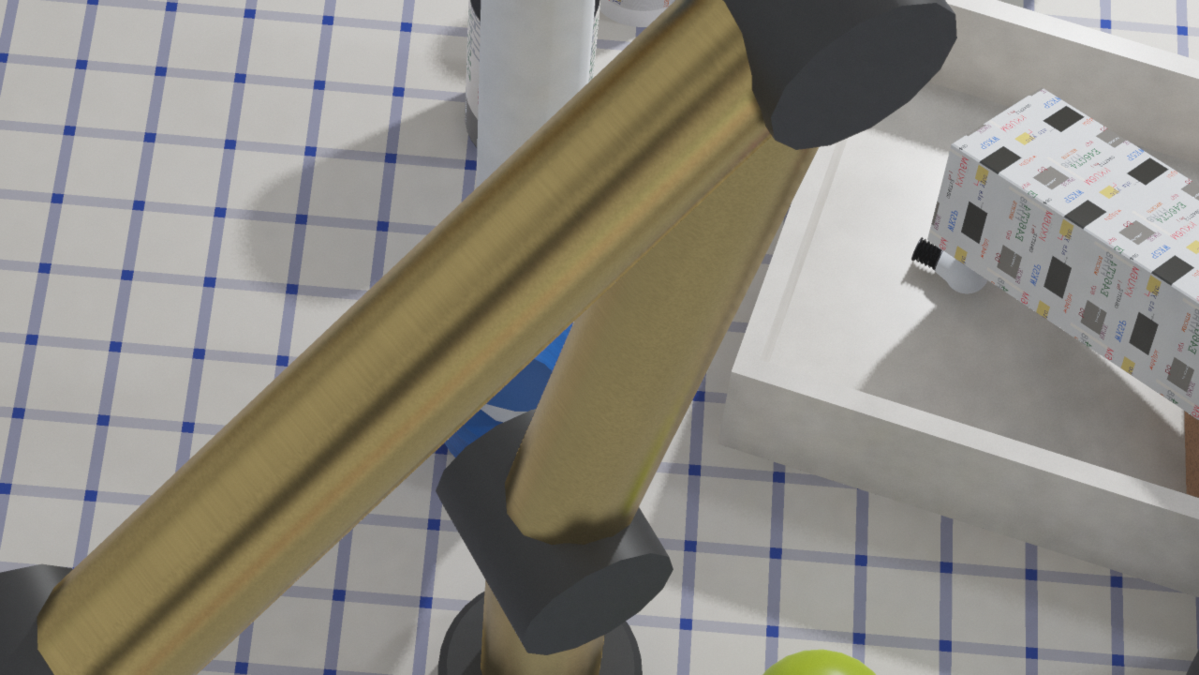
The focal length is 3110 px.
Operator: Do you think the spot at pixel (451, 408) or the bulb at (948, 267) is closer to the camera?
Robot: spot at pixel (451, 408)
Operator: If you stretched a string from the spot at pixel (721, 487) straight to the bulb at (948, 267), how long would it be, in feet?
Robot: 0.6
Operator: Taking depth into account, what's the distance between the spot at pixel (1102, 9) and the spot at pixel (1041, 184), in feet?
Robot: 0.8
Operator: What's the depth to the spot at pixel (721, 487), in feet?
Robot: 5.1
